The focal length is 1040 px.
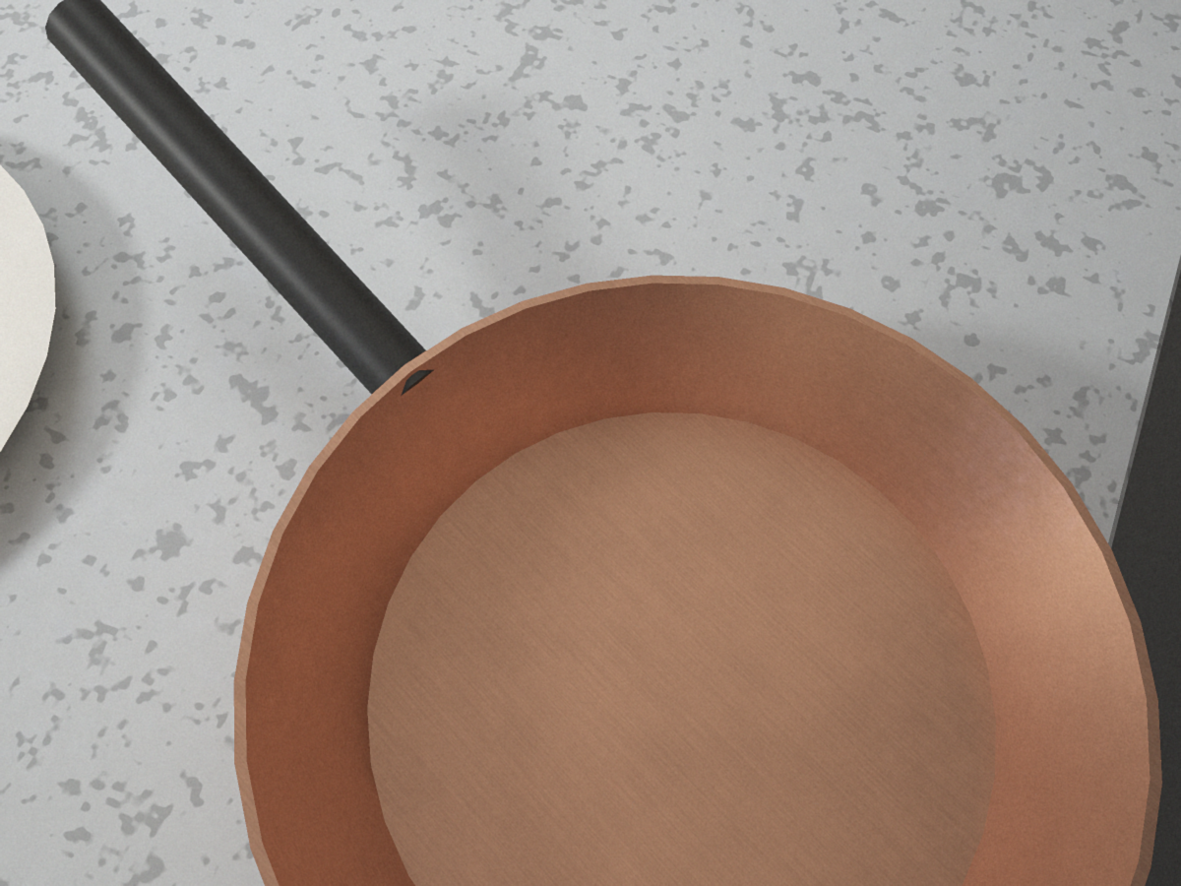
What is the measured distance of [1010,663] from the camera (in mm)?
309

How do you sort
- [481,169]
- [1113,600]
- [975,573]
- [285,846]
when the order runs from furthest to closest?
[481,169], [975,573], [1113,600], [285,846]

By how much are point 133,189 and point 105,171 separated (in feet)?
0.049

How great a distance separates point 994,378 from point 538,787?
0.208 m

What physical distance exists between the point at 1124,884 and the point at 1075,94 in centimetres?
31.1

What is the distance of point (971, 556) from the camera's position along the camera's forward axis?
32.2 centimetres

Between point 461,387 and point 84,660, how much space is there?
0.141m

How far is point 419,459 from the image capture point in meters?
0.323

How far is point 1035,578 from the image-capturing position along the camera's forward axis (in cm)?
30.5

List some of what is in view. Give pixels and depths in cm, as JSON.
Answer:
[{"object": "pan", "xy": [660, 591], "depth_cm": 32.5}]

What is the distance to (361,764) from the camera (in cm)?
29.7

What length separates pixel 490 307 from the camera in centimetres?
37.5

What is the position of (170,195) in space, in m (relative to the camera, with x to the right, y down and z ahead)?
(-0.159, -0.094, 0.396)

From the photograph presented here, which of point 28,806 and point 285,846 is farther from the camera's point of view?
point 28,806

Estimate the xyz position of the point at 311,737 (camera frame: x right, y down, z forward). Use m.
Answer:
(-0.076, 0.080, 0.283)

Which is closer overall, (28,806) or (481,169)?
(28,806)

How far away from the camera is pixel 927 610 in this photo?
323mm

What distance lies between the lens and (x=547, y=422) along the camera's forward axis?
13.58 inches
